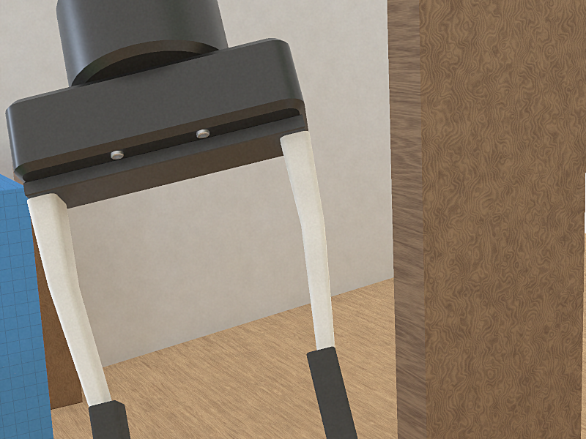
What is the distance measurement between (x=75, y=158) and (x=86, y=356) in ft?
0.247

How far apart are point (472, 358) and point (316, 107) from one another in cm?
217.2

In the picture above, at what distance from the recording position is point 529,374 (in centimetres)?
231.4

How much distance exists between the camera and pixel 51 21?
128.62 inches

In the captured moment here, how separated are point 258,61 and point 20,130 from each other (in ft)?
0.315

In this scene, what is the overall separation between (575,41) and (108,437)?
2094 millimetres

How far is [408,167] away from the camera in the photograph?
208.9 cm

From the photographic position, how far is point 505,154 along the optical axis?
2.162 meters

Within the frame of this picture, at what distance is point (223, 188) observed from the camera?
152.54 inches

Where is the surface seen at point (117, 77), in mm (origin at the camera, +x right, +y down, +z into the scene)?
(-68, -55, 357)

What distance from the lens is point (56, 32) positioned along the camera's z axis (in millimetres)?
3285

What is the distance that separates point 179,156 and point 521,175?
1934mm

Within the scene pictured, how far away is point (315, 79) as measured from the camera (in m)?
4.155

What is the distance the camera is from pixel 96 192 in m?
0.368

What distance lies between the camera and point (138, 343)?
144.92 inches

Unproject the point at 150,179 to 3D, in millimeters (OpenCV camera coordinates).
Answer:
(-57, -16, 369)

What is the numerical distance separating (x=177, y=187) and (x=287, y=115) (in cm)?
339.5

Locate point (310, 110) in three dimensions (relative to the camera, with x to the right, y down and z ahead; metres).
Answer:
(0.082, -0.494, 4.160)
